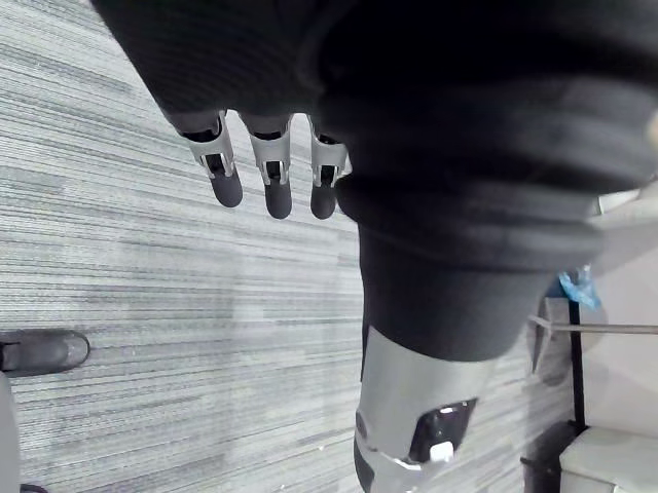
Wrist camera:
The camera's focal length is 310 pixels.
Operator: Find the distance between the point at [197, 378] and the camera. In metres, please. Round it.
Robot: 0.55 m.
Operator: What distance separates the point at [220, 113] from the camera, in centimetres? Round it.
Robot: 11 cm.
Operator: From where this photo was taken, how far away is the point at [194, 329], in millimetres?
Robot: 557 mm.
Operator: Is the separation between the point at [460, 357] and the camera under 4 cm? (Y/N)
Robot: N.
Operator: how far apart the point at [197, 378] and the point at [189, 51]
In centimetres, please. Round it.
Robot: 59 cm.
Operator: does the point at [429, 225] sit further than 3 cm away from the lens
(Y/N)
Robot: Y.
